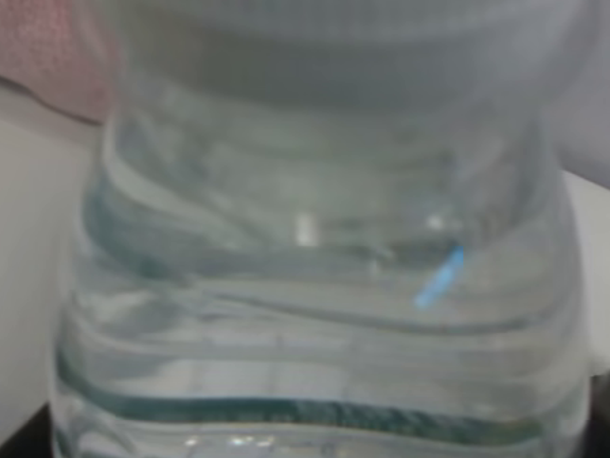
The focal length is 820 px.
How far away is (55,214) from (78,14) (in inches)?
2.69

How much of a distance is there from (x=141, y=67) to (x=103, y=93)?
0.107 ft

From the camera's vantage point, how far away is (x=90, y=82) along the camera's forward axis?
0.285 meters

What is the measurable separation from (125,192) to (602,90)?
0.565 ft

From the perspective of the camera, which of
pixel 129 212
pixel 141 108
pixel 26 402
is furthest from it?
pixel 141 108

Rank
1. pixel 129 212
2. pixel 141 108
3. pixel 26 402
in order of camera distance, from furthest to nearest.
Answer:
pixel 141 108 → pixel 129 212 → pixel 26 402

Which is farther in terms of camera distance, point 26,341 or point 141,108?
point 141,108

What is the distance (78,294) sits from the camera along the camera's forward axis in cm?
24.5

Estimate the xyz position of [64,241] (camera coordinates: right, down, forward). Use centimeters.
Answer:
(-7.9, 0.4, 26.9)

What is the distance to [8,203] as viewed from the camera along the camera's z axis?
0.908 ft

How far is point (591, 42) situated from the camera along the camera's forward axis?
0.957 feet

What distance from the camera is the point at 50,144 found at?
296mm

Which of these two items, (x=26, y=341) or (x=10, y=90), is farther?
(x=10, y=90)

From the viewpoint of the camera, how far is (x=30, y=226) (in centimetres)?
27.3

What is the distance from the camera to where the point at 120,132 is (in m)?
0.296

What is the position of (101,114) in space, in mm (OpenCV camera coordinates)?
(-74, -42, 298)

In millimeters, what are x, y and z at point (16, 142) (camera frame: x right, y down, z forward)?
(-104, -31, 294)

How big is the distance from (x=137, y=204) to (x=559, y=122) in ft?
0.532

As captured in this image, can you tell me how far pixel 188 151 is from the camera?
29.0 cm

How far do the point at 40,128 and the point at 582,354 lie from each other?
0.668 ft

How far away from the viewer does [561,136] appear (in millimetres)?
320

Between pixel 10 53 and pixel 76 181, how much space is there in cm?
4.9

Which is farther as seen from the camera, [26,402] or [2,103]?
[2,103]
